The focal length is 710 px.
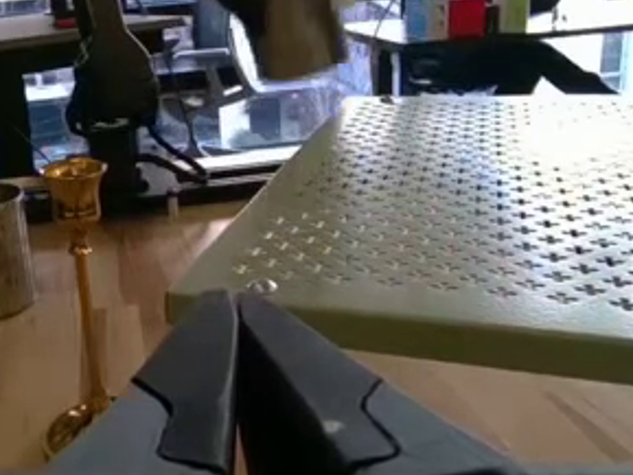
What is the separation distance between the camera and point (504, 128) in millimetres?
418

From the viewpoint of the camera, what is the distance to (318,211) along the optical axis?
29.7 cm

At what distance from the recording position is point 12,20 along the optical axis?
4.741ft

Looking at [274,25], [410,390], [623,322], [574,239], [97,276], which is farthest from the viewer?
[97,276]

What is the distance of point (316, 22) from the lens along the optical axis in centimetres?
51.7

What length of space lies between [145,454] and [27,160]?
4.070ft

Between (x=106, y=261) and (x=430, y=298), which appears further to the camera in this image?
(x=106, y=261)

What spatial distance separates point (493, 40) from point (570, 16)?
1.309ft

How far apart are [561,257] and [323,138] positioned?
18.5 cm

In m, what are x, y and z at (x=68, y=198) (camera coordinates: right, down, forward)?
(-0.119, -0.019, 0.326)

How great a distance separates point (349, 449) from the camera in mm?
64

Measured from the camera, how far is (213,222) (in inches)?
28.31

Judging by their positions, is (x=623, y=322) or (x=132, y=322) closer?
(x=623, y=322)

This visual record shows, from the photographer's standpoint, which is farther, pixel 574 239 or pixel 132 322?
pixel 132 322

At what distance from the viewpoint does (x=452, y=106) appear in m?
0.479

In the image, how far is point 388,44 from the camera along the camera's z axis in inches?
103.00

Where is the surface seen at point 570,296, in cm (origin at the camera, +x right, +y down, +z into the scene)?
(7.2, 1.7, 22.5)

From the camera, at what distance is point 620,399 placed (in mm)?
447

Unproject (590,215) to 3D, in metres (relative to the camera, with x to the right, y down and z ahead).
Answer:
(0.100, -0.009, 0.290)

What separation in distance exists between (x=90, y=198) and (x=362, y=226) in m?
0.138

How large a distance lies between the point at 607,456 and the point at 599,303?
0.210 m

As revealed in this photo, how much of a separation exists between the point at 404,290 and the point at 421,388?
0.776 feet

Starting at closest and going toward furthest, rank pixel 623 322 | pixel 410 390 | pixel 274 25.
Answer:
pixel 623 322, pixel 410 390, pixel 274 25
